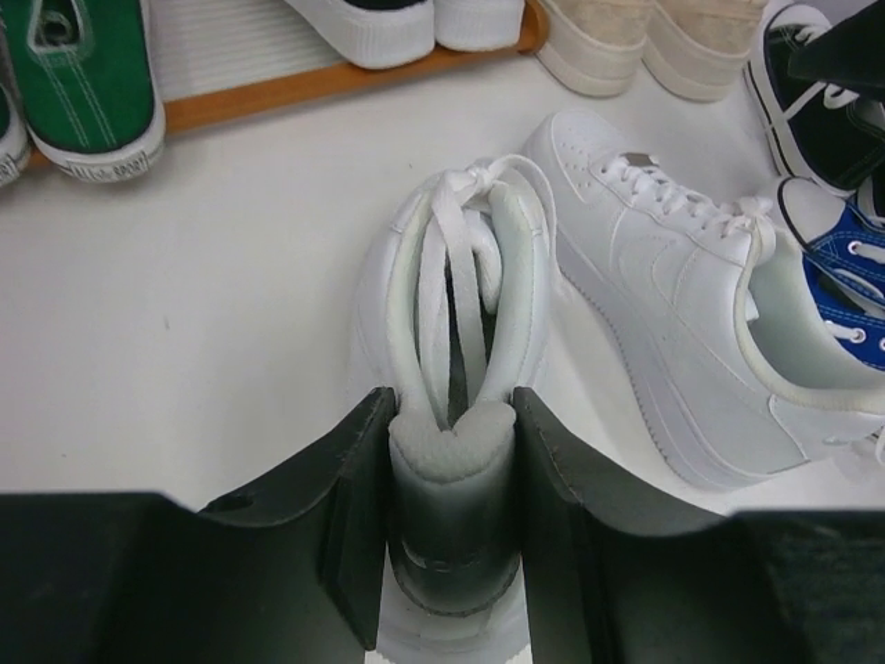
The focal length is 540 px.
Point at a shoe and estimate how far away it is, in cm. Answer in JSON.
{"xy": [748, 390], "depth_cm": 26.1}
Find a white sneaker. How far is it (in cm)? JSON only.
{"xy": [452, 293], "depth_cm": 16.8}
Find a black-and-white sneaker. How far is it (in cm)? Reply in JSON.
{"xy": [824, 130], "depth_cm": 45.2}
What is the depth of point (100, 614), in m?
0.032
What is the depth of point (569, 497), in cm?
7.6
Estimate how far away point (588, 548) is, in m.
0.061
